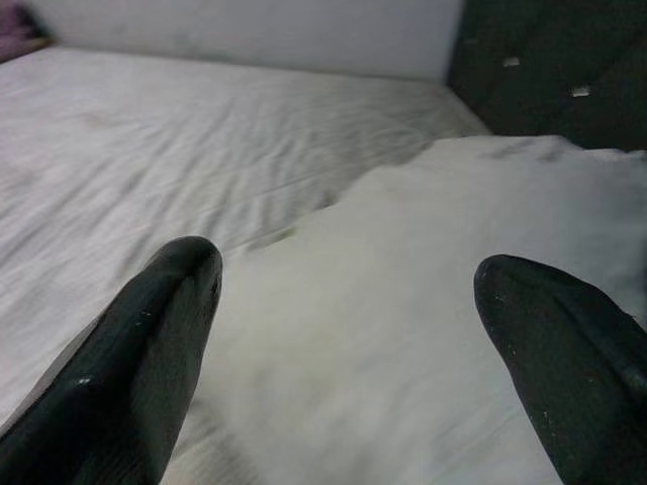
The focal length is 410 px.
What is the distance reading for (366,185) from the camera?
0.424 m

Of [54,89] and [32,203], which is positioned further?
[54,89]

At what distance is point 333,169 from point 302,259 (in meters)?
0.461

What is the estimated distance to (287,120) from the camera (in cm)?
93.4

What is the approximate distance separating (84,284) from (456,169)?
42.6 cm

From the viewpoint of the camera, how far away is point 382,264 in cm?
29.7

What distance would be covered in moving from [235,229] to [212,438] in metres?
0.300

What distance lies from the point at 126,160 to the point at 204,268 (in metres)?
0.707

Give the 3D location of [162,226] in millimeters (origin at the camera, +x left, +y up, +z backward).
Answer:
(223, 19, -556)

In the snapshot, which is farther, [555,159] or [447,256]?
[555,159]

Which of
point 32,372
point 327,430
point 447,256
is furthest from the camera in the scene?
point 32,372

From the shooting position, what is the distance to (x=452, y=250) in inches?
11.90

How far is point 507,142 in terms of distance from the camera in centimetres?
51.0

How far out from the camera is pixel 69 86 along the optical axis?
982 millimetres

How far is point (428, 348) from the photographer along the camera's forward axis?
0.243 meters

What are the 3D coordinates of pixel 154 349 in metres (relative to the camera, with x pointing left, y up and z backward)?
(0.027, -0.017, -0.064)

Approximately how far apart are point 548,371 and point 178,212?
0.578m

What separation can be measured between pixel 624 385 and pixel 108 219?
60.6 cm

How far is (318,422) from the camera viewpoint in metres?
0.238

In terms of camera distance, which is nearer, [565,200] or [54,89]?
[565,200]

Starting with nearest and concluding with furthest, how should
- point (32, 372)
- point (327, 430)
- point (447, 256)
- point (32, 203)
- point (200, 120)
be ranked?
point (327, 430), point (447, 256), point (32, 372), point (32, 203), point (200, 120)

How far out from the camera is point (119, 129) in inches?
31.83

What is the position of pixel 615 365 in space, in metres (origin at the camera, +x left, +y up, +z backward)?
(-0.043, -0.018, -0.060)
